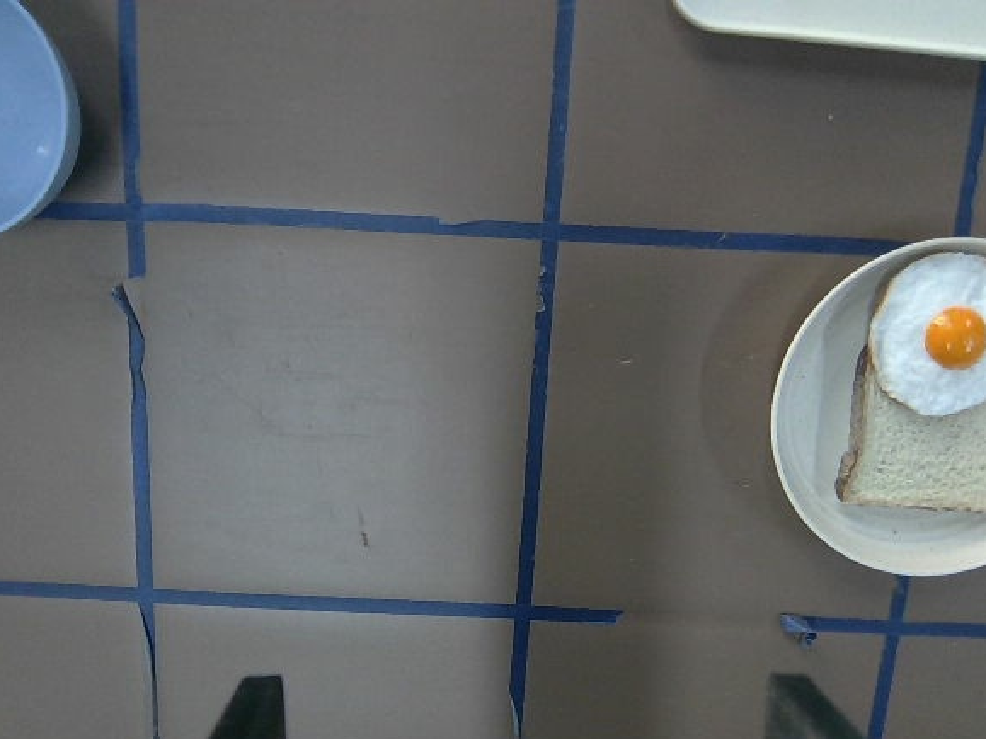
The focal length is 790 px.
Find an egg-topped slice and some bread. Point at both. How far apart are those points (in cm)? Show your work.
Egg-topped slice: at (935, 361), depth ≈ 44.4 cm
Bread: at (905, 460), depth ≈ 46.6 cm
Offset in the image plane ≈ 5.8 cm
Depth offset = 46.6 − 44.4 = 2.2 cm
Distance = √(offset in the image plane² + depth offset²) = √(5.8² + 2.2²) = 6.2 cm
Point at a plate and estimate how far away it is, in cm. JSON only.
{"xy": [898, 540], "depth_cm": 48.5}
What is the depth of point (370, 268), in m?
0.468
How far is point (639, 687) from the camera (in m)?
0.520
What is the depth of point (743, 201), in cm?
45.6
